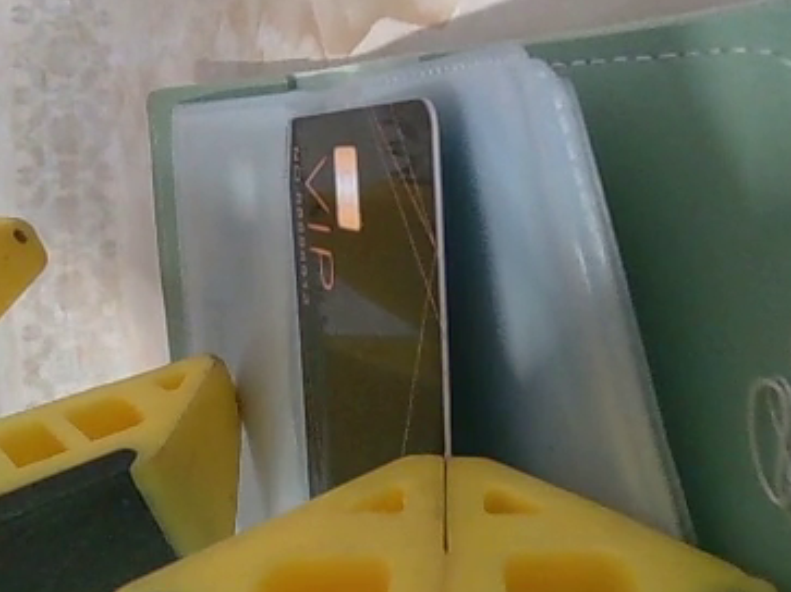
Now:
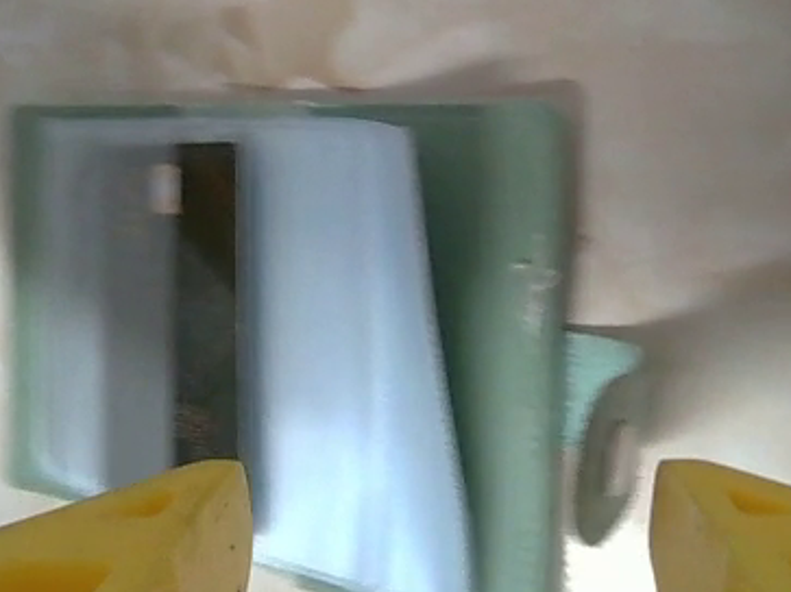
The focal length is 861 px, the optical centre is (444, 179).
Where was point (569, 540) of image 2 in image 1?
out of view
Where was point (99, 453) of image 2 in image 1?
hidden
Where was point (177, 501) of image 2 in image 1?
on the gripper
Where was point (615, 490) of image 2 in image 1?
out of view
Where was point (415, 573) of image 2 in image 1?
out of view
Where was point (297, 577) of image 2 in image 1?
out of view
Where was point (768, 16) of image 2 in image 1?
out of view
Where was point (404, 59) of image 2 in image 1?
out of view
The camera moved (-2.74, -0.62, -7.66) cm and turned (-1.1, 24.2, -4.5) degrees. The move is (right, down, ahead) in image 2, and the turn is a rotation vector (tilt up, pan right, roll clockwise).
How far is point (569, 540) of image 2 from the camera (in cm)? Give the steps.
Same point in image 1: out of view, so can't triangulate
Estimated depth ~ 15.6 cm
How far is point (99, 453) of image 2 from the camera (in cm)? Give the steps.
Same point in image 1: hidden, so can't triangulate
Estimated depth ~ 21.4 cm
